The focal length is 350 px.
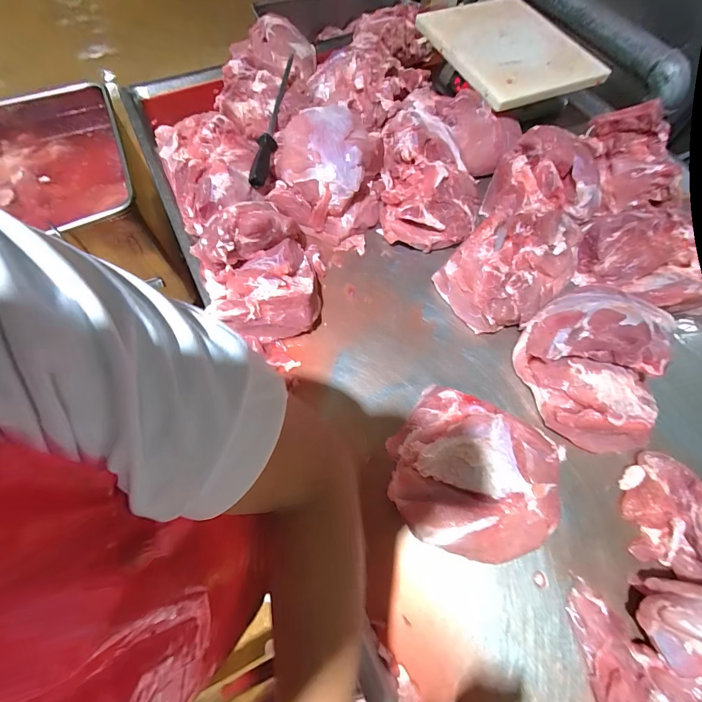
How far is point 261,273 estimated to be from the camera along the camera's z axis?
572mm

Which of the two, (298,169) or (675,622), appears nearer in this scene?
(675,622)

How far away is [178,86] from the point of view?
3.066ft

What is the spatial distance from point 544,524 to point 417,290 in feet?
1.415

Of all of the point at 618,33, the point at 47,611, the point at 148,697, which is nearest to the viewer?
the point at 47,611

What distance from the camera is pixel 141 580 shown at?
191 millimetres

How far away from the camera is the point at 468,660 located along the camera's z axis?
45.7 centimetres

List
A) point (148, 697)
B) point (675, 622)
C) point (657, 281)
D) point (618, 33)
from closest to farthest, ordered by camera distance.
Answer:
1. point (148, 697)
2. point (675, 622)
3. point (657, 281)
4. point (618, 33)

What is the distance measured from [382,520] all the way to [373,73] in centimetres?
89.5

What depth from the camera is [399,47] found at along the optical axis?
901mm

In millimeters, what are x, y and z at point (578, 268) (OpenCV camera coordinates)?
(450, -162, 686)

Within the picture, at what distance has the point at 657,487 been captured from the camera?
20.02 inches

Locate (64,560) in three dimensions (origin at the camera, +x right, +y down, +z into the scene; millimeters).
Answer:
(-120, 88, 145)

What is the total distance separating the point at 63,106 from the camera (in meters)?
1.188

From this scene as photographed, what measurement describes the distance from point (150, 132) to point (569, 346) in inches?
38.72

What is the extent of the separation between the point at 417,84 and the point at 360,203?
37.0 cm

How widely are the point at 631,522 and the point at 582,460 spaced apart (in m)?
0.101

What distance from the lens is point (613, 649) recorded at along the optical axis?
446mm

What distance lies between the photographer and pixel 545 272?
631 mm

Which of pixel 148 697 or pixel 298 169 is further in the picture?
pixel 298 169

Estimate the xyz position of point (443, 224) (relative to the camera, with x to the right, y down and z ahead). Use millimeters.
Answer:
(180, -247, 676)

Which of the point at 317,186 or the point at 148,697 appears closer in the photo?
the point at 148,697

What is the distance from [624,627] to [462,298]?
518 millimetres
